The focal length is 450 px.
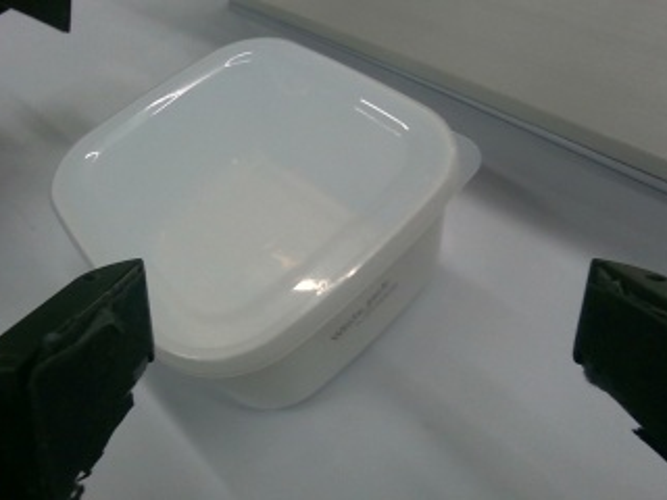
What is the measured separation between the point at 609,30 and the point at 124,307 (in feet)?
0.86

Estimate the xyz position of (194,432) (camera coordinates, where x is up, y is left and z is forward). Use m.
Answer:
(-0.069, 0.053, 0.170)

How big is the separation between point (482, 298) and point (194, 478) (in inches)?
4.99

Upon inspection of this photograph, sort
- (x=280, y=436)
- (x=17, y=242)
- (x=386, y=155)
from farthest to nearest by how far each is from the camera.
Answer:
(x=17, y=242), (x=280, y=436), (x=386, y=155)

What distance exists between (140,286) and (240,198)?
0.07 metres

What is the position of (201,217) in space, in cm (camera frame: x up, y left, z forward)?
(1.0, 4.2, 14.1)

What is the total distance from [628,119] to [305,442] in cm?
18.9

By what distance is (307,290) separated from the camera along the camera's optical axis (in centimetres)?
11.9

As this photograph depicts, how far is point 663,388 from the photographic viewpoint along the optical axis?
0.07 meters

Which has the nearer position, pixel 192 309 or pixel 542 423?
pixel 192 309

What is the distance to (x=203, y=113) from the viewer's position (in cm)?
16.5

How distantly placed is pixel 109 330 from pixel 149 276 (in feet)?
0.21

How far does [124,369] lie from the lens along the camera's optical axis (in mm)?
74

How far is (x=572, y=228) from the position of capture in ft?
0.62

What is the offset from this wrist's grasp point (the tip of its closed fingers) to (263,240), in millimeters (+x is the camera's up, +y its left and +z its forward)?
(9, 26, 20)

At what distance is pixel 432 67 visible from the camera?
0.24 m

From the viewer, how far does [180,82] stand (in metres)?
0.17

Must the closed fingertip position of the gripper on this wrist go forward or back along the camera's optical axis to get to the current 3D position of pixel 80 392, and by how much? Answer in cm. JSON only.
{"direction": "back", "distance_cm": 4.9}

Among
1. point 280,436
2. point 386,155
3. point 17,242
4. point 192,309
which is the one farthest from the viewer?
point 17,242

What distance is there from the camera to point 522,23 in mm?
246

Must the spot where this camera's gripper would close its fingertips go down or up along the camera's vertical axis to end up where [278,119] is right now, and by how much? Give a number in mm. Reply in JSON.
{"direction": "up", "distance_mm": 52}

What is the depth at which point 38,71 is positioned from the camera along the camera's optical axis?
1.101 ft

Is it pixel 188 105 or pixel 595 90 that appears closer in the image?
pixel 188 105

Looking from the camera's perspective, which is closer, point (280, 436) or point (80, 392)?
point (80, 392)

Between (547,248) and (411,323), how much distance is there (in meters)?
0.06

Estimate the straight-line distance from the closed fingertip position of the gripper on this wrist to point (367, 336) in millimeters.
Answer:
61

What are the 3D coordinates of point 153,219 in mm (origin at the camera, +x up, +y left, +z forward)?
(10, 58, 143)
